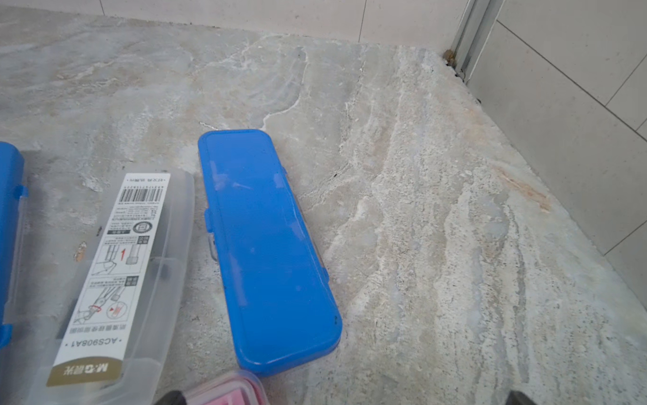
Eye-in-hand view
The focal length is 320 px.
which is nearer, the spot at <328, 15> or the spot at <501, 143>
the spot at <501, 143>
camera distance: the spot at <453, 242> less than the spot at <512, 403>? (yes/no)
no
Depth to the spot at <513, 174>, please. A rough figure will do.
~0.29m
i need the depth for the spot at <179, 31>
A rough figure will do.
~0.39m
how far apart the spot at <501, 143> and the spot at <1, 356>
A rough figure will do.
~0.39m
